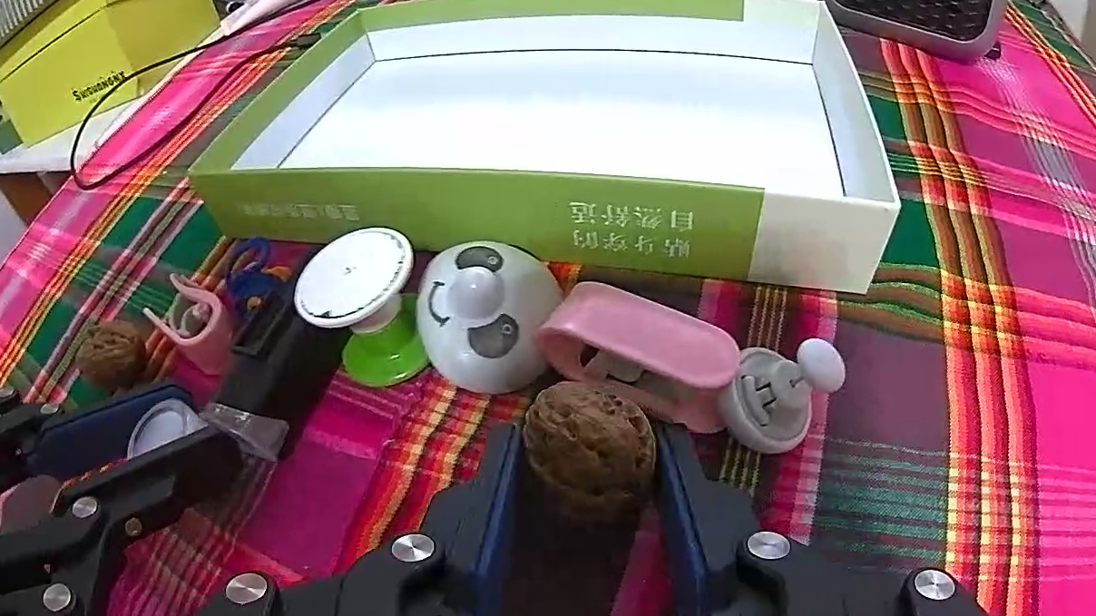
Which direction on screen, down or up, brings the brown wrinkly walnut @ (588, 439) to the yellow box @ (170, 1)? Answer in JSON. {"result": "up"}
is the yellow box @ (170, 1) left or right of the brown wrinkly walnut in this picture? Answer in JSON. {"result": "left"}
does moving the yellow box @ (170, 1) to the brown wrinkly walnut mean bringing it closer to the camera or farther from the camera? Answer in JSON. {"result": "closer"}
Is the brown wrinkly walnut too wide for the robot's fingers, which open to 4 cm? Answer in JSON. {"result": false}
